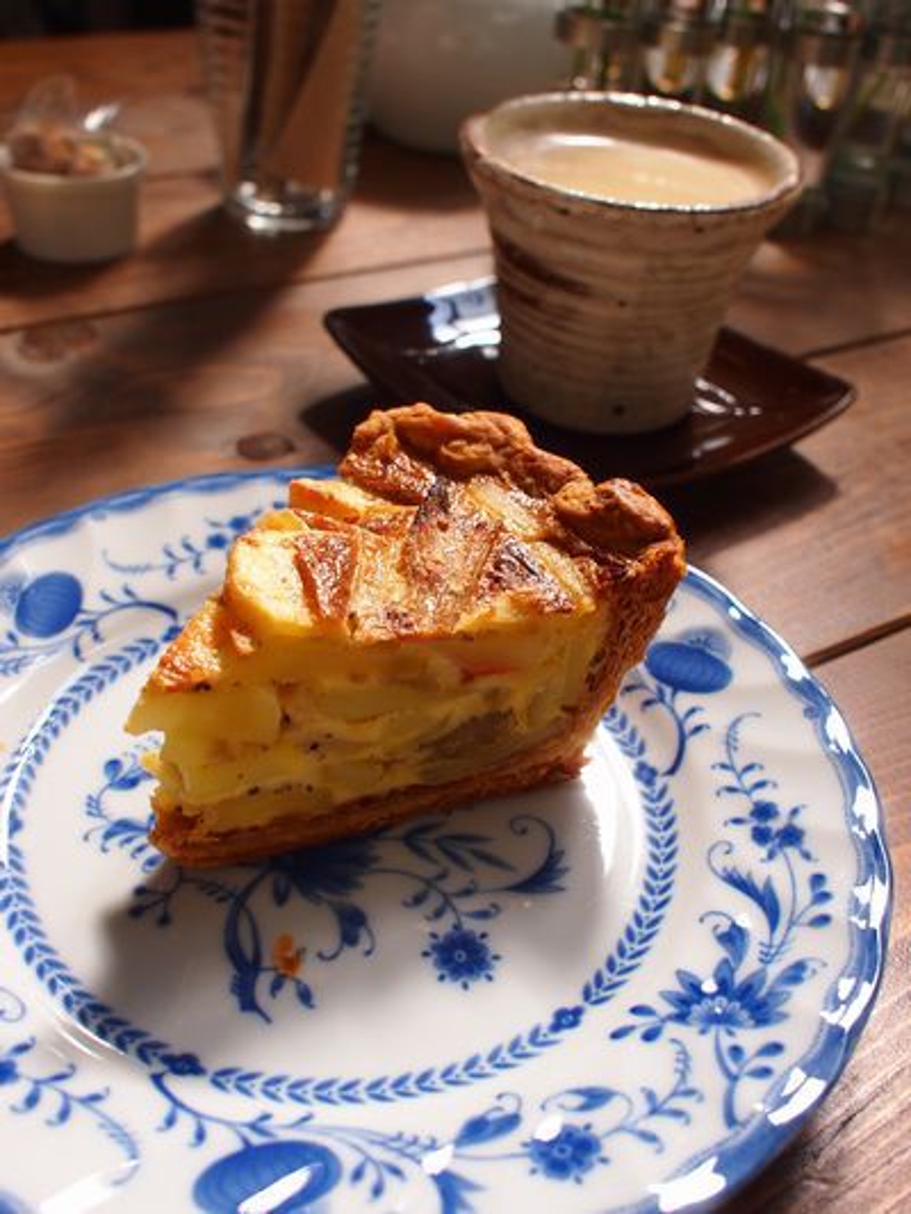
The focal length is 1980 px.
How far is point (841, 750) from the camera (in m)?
0.432
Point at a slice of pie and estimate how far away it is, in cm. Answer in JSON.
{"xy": [401, 638], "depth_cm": 40.2}
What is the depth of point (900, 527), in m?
0.543
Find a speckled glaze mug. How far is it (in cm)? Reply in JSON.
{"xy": [616, 260], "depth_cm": 51.1}
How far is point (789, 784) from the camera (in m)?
0.429
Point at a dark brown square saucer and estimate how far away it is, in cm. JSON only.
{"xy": [668, 456], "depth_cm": 53.3}
